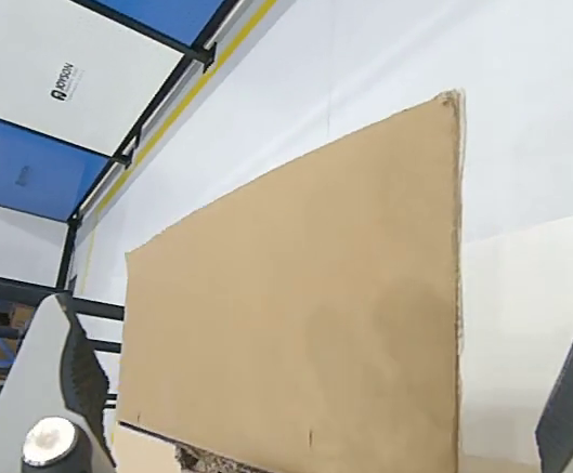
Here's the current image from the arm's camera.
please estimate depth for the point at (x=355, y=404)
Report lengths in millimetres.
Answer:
The depth is 156 mm.
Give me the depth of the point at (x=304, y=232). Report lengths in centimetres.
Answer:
Roughly 19.5 cm.
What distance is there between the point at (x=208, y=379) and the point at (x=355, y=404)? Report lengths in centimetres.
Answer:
roughly 11.2 cm
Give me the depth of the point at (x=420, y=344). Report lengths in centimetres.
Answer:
The depth is 13.7 cm.
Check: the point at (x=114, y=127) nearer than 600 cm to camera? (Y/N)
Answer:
Y.
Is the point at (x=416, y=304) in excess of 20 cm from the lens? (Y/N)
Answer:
N.
